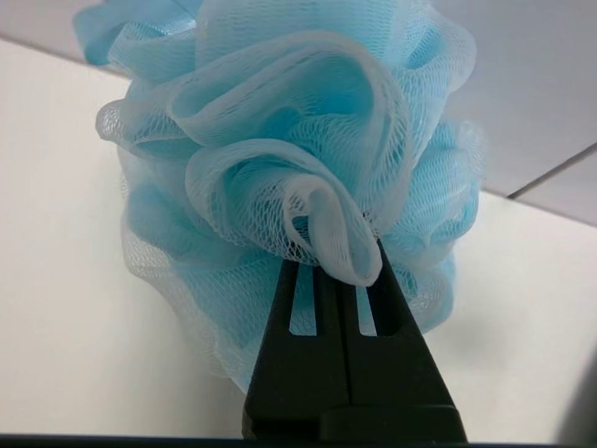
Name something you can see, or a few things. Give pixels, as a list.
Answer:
- pouf [288,156]

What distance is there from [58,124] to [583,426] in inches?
15.38

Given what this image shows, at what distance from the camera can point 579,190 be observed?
24.1 centimetres

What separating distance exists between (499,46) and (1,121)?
320 mm

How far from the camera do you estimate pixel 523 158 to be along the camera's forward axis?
0.23m

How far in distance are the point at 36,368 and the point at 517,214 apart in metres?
0.32

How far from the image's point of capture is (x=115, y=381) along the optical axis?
23.7 centimetres

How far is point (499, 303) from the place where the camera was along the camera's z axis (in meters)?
0.26

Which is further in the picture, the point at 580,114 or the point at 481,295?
the point at 481,295

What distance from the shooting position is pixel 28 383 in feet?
0.77

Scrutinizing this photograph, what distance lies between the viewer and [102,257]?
0.26 m

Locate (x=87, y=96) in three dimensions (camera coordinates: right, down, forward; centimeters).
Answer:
(-15.5, -9.4, 29.5)

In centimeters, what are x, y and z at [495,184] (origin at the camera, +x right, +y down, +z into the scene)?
(12.6, -2.5, 26.1)

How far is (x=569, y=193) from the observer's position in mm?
246

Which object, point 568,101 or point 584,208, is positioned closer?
point 568,101

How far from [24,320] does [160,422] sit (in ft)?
0.35

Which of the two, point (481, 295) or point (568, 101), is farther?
point (481, 295)

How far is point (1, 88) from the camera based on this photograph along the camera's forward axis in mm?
296
